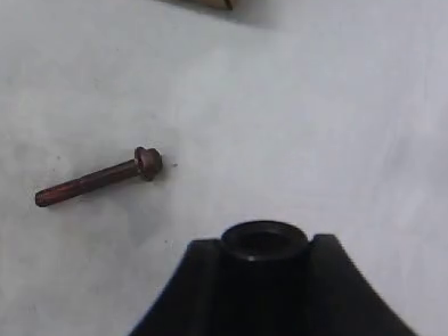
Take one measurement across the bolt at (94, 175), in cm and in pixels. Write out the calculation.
Real size ~ 6.6 cm
Opposite edges: (48, 188), (161, 159)
Size in the image = sqrt((161 - 48)**2 + (188 - 159)**2) = 117 px
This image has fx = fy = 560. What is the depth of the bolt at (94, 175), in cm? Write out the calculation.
Distance from the camera = focal length * real size / size in the image = 560 * 6.6 / 117 = 31.6 cm
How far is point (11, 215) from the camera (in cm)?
32.5
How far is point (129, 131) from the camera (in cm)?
32.8
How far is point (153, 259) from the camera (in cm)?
30.9
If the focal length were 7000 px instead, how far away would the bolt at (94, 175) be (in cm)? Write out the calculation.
Distance from the camera = focal length * real size / size in the image = 7000 * 6.6 / 117 = 394.9 cm
